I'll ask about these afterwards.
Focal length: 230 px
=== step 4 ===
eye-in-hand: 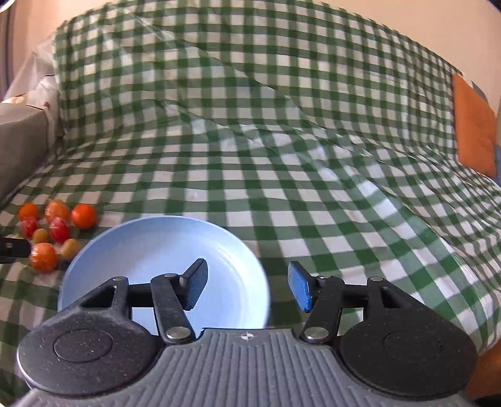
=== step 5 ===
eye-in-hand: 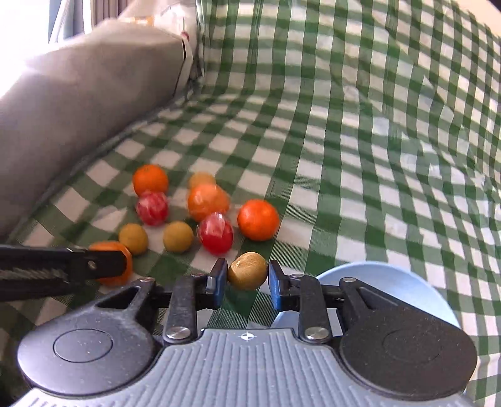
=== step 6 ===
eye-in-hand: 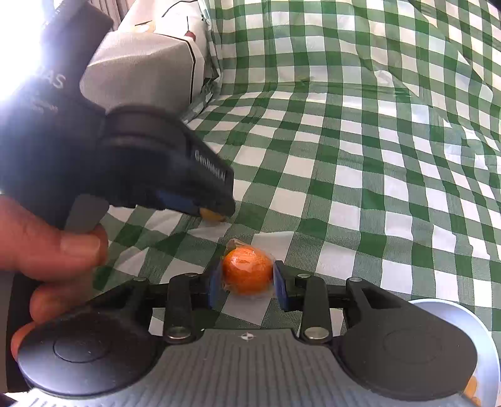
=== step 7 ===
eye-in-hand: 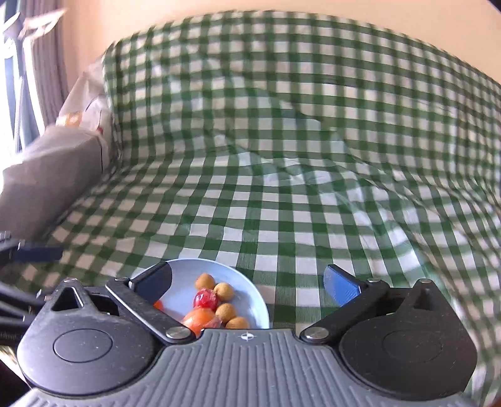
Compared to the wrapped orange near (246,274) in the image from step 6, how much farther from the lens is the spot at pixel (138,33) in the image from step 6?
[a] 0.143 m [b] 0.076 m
[a]
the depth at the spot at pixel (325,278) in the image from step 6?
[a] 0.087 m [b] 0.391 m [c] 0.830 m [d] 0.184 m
[d]
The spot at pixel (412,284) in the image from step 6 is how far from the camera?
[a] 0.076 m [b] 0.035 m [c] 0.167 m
[c]
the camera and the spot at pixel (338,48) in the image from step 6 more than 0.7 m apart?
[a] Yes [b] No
[b]
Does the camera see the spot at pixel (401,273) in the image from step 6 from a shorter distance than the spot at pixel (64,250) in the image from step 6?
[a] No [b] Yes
[a]
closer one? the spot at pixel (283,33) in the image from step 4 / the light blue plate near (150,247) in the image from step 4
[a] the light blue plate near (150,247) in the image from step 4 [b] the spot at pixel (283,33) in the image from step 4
[a]
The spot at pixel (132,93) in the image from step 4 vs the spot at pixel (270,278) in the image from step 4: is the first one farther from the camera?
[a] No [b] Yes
[b]
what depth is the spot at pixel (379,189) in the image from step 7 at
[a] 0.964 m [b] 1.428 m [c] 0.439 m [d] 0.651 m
[c]
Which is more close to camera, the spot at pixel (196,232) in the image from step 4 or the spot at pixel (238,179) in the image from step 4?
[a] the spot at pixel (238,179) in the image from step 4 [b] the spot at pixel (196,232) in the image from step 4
[b]
